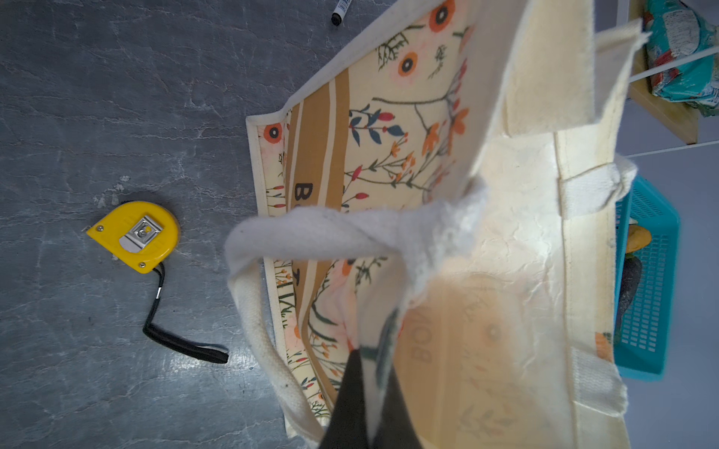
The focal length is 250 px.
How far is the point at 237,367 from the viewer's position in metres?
0.29

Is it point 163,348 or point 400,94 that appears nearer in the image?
point 400,94

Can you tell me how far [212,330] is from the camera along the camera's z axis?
0.28m

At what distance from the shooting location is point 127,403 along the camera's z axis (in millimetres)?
251

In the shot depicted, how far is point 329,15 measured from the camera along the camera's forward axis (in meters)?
0.34

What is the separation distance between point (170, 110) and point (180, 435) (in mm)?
324

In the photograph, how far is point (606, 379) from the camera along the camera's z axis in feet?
0.69

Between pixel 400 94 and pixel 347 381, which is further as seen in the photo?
pixel 400 94

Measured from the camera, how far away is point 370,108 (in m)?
0.14

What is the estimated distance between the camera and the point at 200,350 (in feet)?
0.90

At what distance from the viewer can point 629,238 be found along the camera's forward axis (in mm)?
581

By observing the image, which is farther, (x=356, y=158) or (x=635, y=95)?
(x=635, y=95)

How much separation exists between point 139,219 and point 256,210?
4.16 inches

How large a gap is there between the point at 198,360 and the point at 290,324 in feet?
0.33

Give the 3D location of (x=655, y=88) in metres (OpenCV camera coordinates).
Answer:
(0.424, -0.182, 0.366)

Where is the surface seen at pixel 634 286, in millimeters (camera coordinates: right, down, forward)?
(635, 143, 589)

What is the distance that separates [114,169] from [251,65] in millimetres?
176
